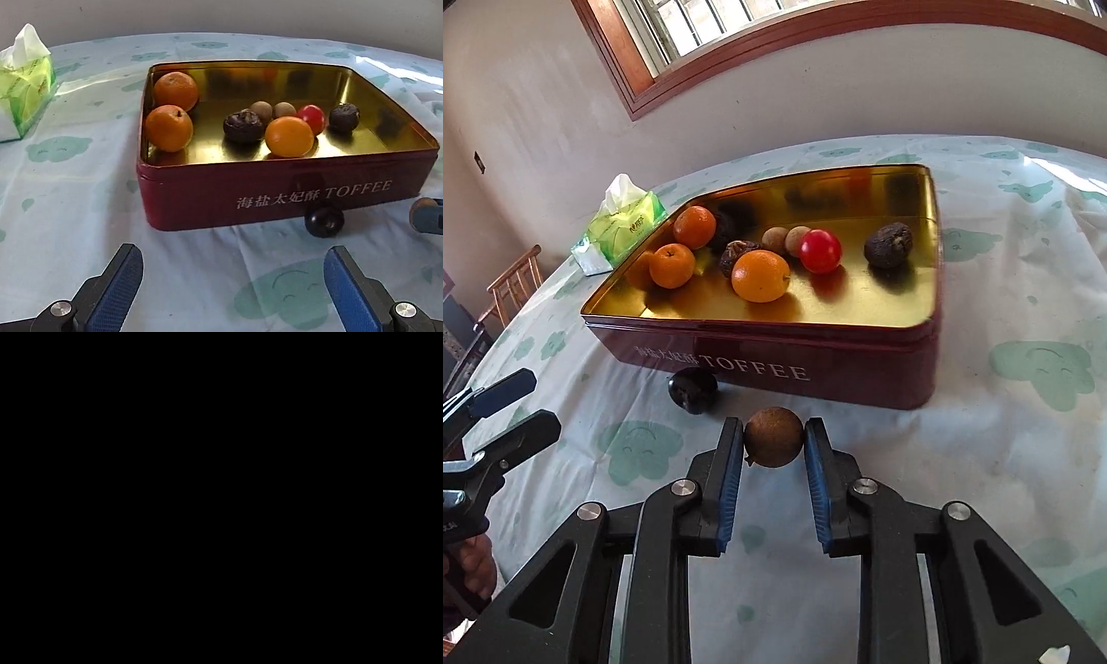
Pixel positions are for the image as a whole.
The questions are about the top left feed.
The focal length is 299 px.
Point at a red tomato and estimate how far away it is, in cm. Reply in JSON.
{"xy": [312, 118], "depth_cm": 27.5}
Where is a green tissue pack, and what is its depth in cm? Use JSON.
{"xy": [5, 98], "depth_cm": 23.3}
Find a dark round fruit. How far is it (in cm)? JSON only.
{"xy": [324, 221], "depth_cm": 18.0}
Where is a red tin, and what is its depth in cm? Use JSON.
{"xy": [279, 194], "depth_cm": 18.6}
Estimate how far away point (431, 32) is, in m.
0.71
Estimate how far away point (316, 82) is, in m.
0.34
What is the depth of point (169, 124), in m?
0.23
